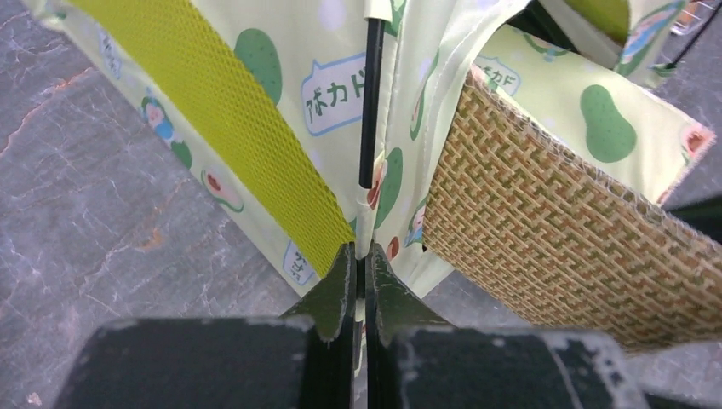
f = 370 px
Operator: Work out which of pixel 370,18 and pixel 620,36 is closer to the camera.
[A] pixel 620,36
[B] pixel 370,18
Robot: [B]
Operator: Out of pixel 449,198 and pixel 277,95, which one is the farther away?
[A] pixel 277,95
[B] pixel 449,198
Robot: [B]
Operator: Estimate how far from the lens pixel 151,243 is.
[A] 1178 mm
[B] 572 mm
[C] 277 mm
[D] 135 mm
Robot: [C]
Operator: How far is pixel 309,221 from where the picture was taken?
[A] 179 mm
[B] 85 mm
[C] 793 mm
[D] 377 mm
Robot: [A]
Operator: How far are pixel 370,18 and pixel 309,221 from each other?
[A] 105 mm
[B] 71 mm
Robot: [A]
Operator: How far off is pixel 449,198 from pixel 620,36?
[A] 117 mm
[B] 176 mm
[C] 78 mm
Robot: [B]
